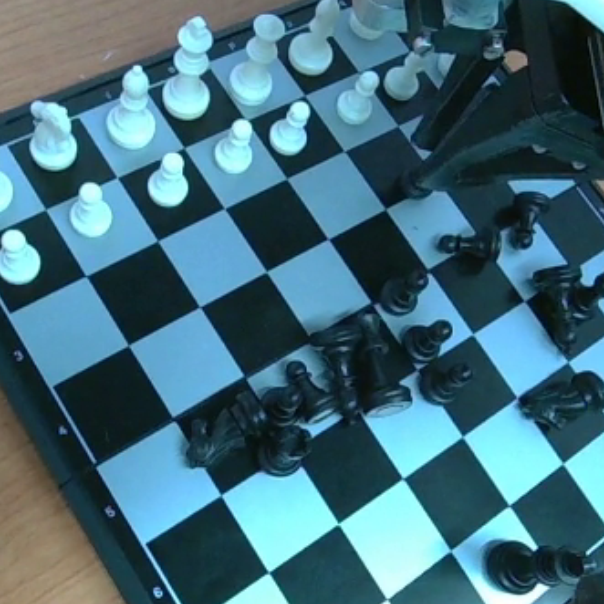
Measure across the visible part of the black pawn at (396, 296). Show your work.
Real size ≈ 2.0 cm
Opposite edges: (380, 303), (426, 286)
Size in pixels = √((426 - 380)² + (303 - 286)²) = 49 px
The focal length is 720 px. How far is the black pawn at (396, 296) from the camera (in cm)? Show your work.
Depth = focal length × real size / size in pixels = 720 × 2.0 / 49 = 29.4 cm
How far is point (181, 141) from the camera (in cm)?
29.5
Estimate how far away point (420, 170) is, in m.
0.280
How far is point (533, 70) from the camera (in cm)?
20.6
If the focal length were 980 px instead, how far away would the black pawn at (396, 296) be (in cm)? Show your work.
Depth = focal length × real size / size in pixels = 980 × 2.0 / 49 = 40.0 cm
